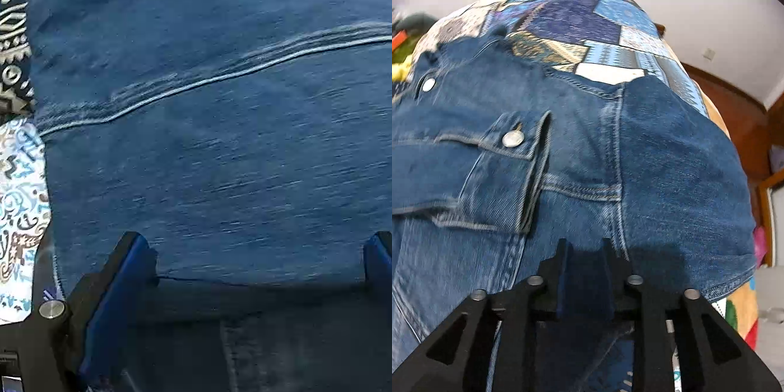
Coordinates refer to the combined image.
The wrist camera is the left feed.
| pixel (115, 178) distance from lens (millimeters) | 153 |
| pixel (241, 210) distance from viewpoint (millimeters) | 132 |
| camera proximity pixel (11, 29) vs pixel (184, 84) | pixel (184, 84) |
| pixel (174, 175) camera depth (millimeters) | 146 |
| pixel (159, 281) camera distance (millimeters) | 132 |
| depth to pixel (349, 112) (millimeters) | 129 |
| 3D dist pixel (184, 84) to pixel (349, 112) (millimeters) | 75 |
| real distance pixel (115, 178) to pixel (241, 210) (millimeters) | 58 |
